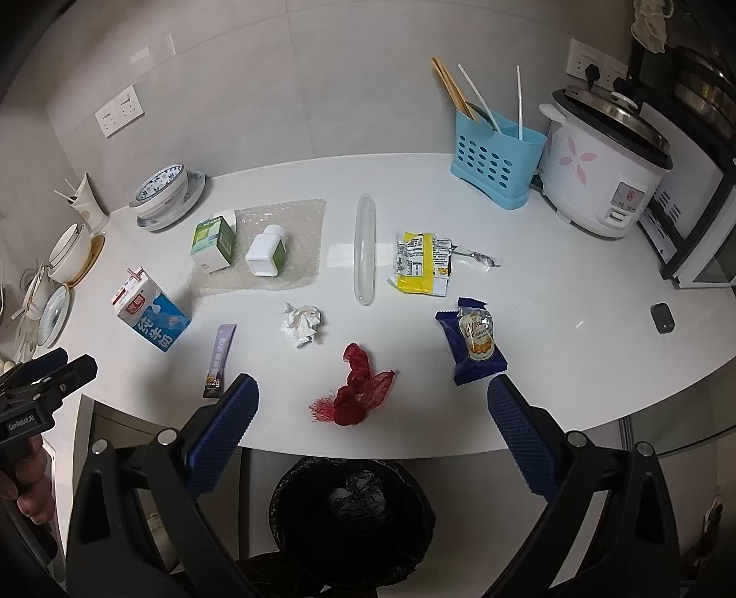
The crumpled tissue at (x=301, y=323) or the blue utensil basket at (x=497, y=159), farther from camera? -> blue utensil basket
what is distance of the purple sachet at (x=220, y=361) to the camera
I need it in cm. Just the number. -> 30.8
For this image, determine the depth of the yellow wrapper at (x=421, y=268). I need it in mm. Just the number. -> 353
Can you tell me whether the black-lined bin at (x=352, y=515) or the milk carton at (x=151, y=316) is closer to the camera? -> milk carton
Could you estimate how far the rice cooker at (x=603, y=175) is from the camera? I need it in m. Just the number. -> 0.290
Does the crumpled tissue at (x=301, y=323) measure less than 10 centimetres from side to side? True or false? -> true
